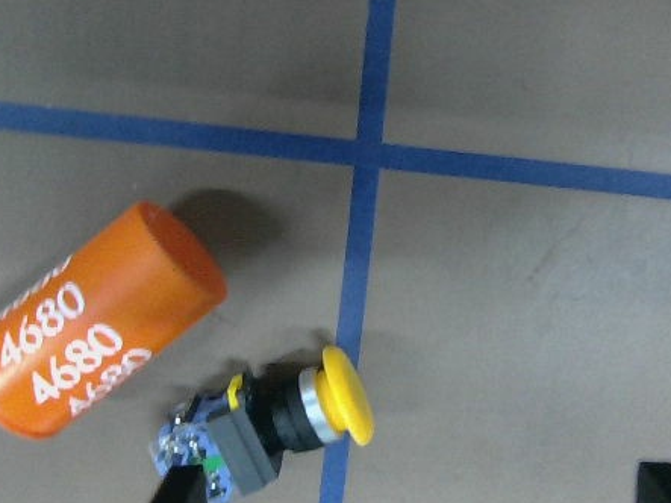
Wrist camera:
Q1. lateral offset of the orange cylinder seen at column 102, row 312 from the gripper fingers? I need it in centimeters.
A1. About 9.8 cm to the left.

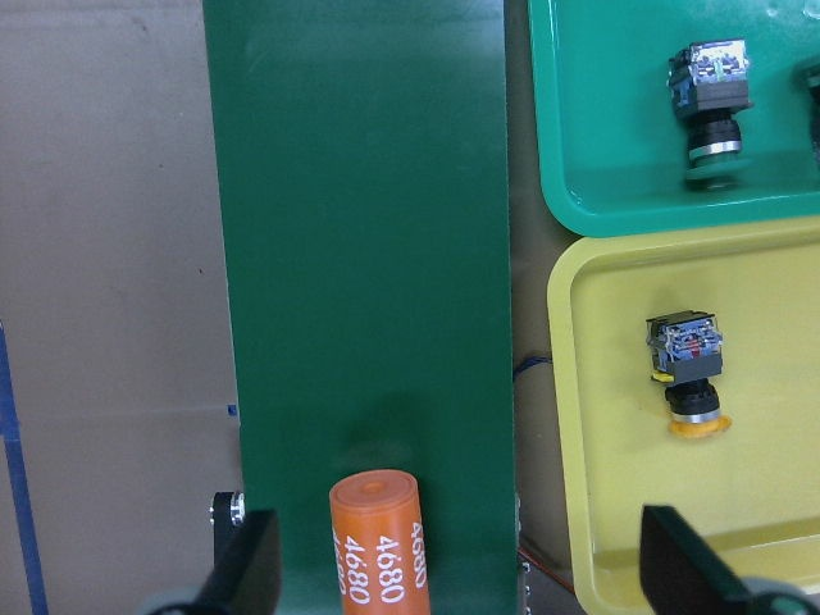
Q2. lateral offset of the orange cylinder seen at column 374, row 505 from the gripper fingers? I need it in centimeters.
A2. About 3.0 cm to the left.

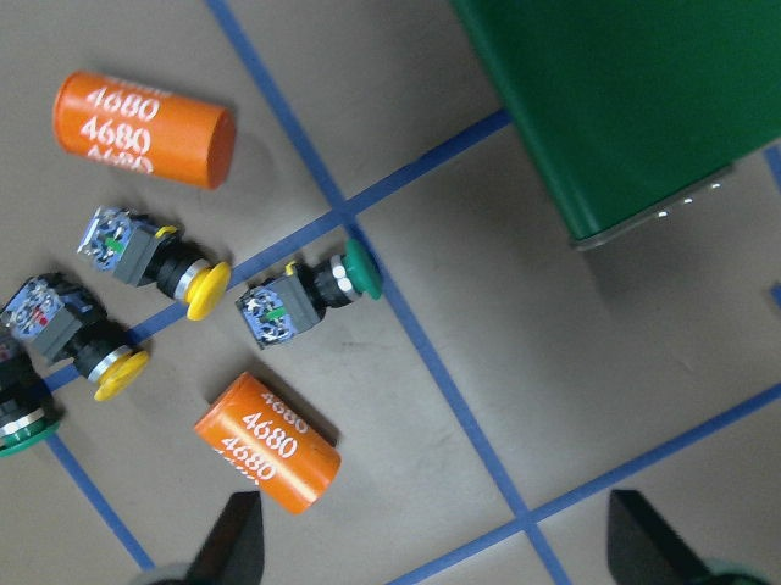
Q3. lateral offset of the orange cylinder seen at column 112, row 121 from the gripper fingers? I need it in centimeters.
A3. About 15.4 cm to the left.

